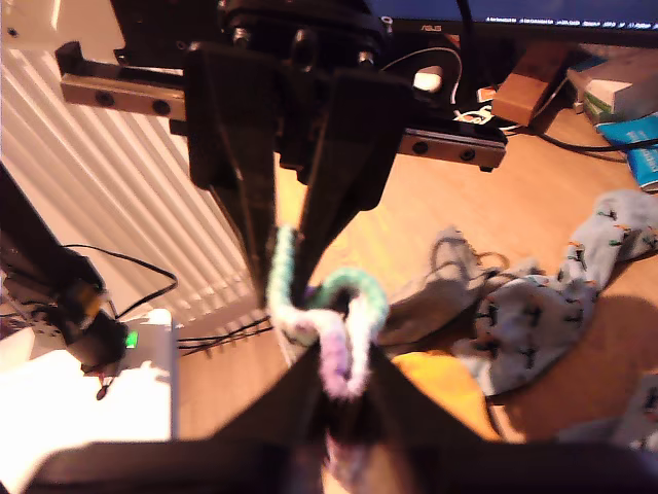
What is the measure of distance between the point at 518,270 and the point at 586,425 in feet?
0.483

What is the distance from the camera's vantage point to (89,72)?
171 millimetres

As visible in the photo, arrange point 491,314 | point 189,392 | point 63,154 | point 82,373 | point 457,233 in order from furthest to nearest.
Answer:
point 189,392, point 63,154, point 82,373, point 457,233, point 491,314

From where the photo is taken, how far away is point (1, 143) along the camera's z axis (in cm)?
98.6

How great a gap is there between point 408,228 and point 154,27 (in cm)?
41.3

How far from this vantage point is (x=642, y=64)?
548 mm

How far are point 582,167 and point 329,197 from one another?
0.516 metres

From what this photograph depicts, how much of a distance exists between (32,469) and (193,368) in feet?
3.516

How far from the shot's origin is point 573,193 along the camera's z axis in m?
0.537

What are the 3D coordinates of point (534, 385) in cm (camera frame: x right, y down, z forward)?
(17.2, 11.8, 40.5)

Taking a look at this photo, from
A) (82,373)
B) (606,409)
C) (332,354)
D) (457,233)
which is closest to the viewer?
(332,354)

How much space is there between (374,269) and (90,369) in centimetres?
37.3

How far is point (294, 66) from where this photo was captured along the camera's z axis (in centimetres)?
16.5

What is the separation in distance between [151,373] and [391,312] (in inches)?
11.72

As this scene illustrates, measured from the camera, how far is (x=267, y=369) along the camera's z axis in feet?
4.785

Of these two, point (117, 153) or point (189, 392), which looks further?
point (189, 392)

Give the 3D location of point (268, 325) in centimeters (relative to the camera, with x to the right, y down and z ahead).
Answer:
(-22.7, 25.8, 157.4)

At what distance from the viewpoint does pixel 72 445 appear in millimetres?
517

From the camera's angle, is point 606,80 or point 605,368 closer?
point 605,368

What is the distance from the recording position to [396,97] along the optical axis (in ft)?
0.507

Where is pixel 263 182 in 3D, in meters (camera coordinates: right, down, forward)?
(-0.022, -0.021, 0.145)

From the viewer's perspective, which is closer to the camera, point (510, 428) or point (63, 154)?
point (510, 428)

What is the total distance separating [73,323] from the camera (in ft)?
1.692
